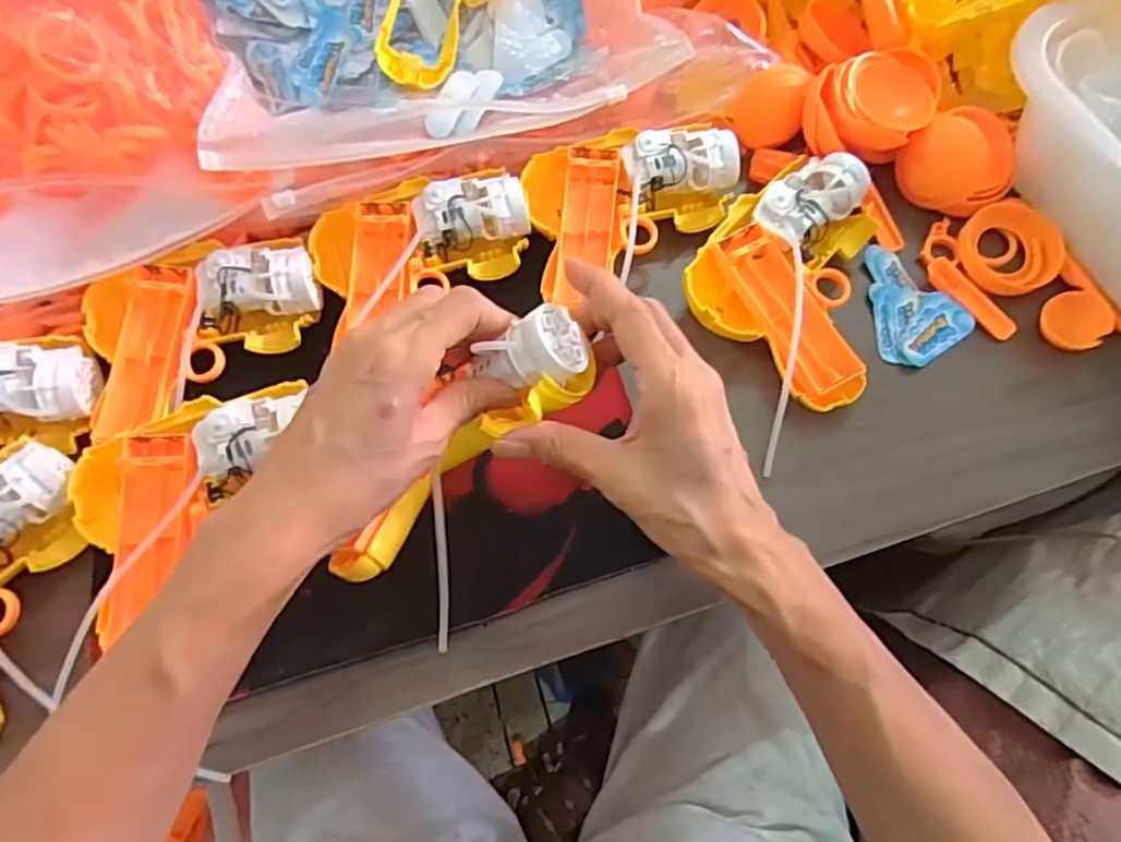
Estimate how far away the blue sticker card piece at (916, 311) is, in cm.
41.9
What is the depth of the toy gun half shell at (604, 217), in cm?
43.0
